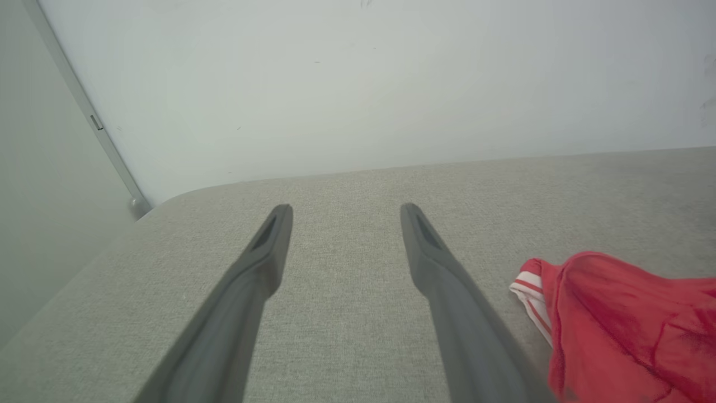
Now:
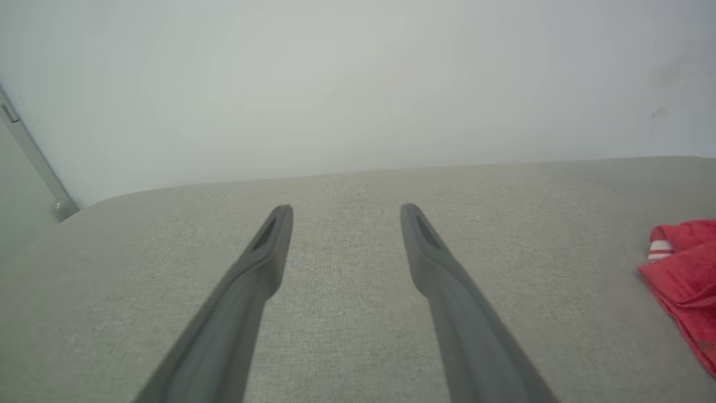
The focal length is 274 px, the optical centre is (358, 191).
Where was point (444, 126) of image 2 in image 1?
[482, 123]
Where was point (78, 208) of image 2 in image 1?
[150, 205]
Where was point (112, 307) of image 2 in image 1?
[212, 272]
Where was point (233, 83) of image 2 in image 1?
[286, 90]
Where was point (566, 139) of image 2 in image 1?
[609, 132]
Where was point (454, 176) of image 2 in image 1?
[495, 168]
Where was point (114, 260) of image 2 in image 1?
[205, 239]
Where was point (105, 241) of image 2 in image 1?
[194, 225]
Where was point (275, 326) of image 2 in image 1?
[348, 286]
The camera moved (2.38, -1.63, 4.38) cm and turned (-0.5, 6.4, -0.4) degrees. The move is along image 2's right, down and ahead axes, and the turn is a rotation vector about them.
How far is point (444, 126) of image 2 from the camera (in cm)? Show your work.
Match in image 1: (482, 123)
Lens distortion: small
Corrected for the turn = (482, 123) rotated by (0.5, -6.4, 0.4) degrees = (447, 124)
Disparity in x = 447 - 444 = 3 px, too small to triangulate
Depth ~ 58.8 cm
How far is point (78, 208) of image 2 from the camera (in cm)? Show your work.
Match in image 1: (150, 205)
Lens distortion: too large to triangulate
Depth ~ 66.1 cm
